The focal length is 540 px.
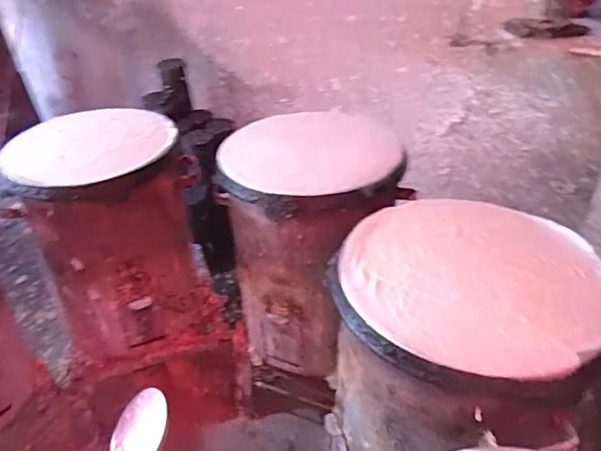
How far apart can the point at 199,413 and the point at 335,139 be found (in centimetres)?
88.5

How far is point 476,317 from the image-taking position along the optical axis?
2.389ft

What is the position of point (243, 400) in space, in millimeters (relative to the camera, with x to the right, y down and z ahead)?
(-166, 506, 1571)

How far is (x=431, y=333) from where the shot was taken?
28.33 inches

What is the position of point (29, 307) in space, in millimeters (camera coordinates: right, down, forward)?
(-962, 290, 1865)

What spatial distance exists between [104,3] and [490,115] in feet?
4.97

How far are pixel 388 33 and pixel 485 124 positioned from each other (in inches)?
14.29

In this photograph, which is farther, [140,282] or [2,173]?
[140,282]

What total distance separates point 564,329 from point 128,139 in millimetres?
907

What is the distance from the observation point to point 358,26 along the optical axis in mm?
1549

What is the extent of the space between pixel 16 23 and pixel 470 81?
2006 mm

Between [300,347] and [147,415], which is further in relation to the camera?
[300,347]

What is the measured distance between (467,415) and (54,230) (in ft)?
2.83

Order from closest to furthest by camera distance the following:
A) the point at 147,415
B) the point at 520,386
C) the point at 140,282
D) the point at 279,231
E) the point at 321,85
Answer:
1. the point at 147,415
2. the point at 520,386
3. the point at 279,231
4. the point at 140,282
5. the point at 321,85

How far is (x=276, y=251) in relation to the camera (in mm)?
1096

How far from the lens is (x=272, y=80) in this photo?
70.72 inches

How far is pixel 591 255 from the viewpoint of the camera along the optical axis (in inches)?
33.78

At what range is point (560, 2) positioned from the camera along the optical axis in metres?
1.26

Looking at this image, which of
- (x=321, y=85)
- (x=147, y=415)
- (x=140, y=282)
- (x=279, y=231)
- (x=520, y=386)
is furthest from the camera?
(x=321, y=85)

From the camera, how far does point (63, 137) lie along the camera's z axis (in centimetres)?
121.8

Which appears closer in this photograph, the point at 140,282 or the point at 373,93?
the point at 140,282

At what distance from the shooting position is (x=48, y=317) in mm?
1852

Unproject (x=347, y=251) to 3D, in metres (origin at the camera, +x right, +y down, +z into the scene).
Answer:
(0.073, 0.042, 0.869)
